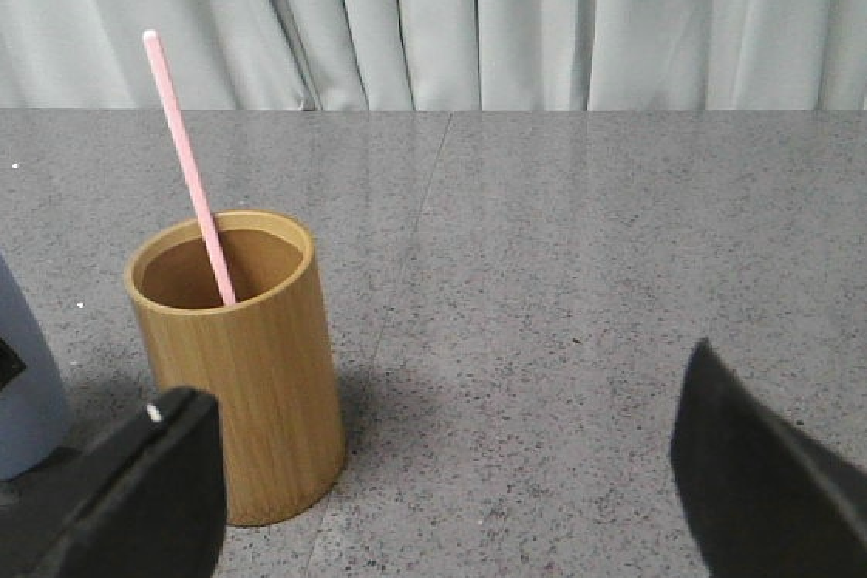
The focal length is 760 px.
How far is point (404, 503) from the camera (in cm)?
37.5
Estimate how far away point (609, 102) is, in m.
0.77
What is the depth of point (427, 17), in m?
0.74
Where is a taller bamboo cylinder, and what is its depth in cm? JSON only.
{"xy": [240, 362], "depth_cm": 31.6}
